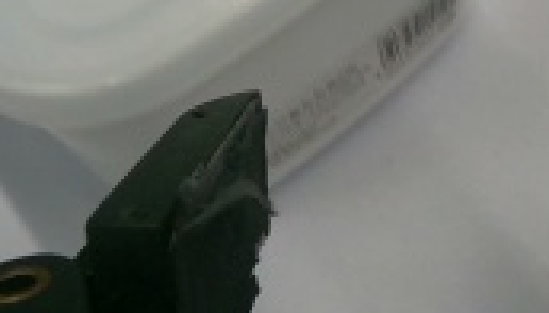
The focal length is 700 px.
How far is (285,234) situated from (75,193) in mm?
56

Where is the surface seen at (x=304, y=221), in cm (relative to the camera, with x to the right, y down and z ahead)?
(0.8, 1.5, 16.8)

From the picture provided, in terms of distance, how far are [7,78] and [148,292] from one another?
0.07m

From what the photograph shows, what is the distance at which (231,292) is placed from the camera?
8.7 cm

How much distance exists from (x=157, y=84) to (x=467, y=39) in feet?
0.30

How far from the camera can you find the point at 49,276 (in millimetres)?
74

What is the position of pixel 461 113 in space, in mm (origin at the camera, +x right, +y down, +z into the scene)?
(47, -11, 169)

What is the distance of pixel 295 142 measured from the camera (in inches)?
6.53

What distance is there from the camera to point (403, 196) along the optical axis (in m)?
0.16

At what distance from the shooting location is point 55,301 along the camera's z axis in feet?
0.23

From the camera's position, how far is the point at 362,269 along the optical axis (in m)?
0.16

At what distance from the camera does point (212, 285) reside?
81mm

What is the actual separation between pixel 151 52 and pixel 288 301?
0.218ft

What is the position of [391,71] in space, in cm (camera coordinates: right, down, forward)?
(2.9, -2.1, 17.1)

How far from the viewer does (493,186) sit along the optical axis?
0.16 m

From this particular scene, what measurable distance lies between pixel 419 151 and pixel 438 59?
2.8 cm

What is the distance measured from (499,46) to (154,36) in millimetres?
95

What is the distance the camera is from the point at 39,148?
0.649ft
